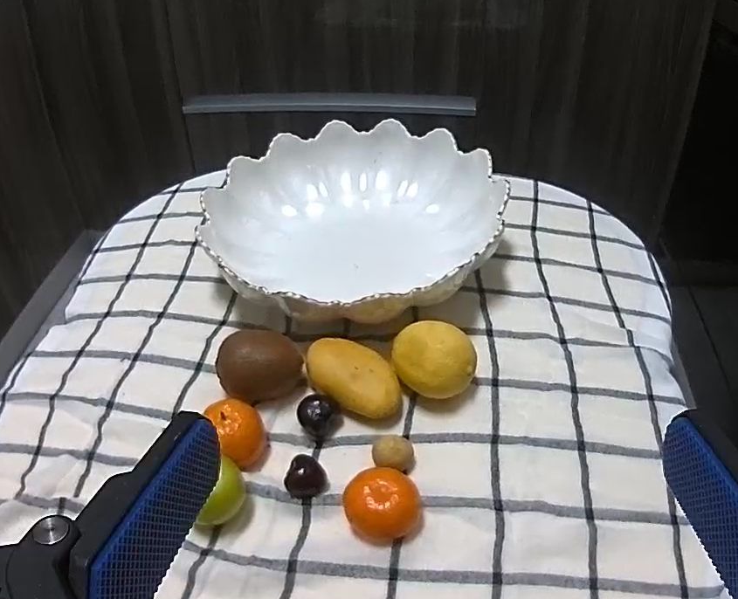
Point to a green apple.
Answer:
(219, 495)

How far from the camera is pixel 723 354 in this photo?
2.373ft

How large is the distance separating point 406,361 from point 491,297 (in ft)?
0.44

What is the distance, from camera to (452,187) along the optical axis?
539 mm

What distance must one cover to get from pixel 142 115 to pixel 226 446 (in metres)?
0.93

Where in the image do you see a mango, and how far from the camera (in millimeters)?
[355, 377], 375 millimeters

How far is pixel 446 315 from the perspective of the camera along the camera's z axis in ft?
1.50

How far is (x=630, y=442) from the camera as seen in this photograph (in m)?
0.34

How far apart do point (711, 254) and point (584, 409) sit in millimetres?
597

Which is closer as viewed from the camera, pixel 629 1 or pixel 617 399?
pixel 617 399

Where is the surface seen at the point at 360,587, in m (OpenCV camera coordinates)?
(-0.010, 0.171, 0.289)

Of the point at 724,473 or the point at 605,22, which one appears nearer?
the point at 724,473

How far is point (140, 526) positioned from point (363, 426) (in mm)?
307

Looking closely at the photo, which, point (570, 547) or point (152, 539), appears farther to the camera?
point (570, 547)

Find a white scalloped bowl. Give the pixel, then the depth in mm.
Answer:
(356, 220), 557 mm

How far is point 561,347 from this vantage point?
0.42 m

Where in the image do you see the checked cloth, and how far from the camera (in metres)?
(520, 574), 0.286 metres

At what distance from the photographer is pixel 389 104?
94.0cm

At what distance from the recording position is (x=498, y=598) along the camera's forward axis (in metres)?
0.28

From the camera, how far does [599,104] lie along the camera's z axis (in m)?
0.87

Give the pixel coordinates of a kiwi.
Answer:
(260, 364)

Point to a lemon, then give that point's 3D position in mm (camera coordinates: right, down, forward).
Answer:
(433,360), at (43, 42, 364)

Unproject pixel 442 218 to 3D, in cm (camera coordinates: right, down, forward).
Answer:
(7.4, -8.2, 53.8)
